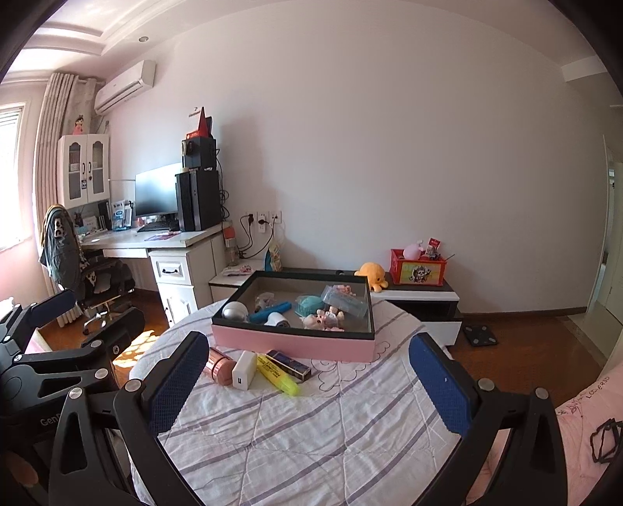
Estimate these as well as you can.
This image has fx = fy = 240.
Please estimate how far the spot at (189, 245) lies from the spot at (372, 383). (Unit: centimeters) Round it. ~115 cm
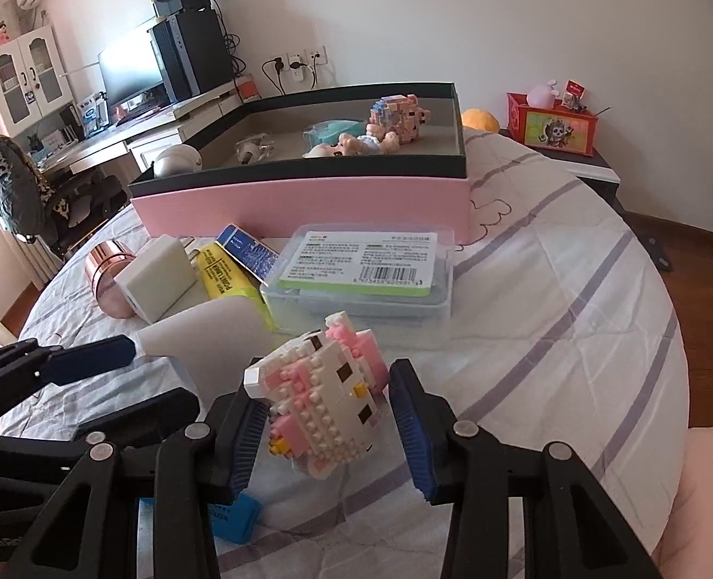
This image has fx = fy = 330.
Please estimate how far the spot at (190, 115) lies from the spot at (284, 53). (Unit: centimeters) Round it. ~52 cm
